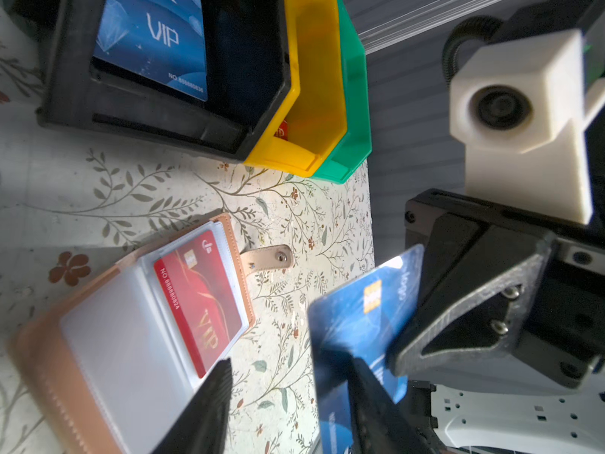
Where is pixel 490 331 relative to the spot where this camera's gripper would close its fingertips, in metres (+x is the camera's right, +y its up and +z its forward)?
(0.095, 0.004, 0.031)

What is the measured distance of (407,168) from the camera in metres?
0.684

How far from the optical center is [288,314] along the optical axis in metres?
0.300

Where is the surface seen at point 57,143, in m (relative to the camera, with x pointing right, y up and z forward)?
(-0.121, 0.038, 0.118)

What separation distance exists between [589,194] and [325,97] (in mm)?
216

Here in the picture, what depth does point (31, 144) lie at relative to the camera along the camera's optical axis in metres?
0.110

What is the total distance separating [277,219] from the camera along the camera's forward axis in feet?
0.952

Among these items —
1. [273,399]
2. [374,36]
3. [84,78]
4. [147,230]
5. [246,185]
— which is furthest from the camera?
[374,36]

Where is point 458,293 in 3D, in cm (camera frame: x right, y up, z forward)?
(6.2, -2.5, 10.5)

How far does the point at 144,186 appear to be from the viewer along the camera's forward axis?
0.511 ft

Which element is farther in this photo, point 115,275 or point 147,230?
point 147,230

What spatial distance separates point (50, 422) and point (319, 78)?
309 mm

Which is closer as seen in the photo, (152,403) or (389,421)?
(389,421)

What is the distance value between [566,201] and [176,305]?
206mm

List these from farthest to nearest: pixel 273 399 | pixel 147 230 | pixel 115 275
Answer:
pixel 273 399 → pixel 147 230 → pixel 115 275

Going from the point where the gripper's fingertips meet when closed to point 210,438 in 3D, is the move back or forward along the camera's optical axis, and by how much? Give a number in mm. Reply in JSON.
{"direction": "back", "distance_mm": 25}

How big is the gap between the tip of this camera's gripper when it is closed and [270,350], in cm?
18.7

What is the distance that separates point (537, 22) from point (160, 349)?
226mm

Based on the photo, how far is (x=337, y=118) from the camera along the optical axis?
0.269 metres

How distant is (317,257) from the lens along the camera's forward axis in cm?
38.0

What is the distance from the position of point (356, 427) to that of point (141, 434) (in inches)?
5.55

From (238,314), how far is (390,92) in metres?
0.693

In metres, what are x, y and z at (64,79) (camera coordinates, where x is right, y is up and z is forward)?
(-0.087, 0.051, 0.088)

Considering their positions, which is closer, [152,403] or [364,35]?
[152,403]

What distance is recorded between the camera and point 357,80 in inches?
14.48

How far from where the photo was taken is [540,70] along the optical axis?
80 mm

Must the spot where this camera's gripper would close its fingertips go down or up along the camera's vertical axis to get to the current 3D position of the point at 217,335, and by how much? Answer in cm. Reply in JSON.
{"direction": "down", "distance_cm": 2.7}
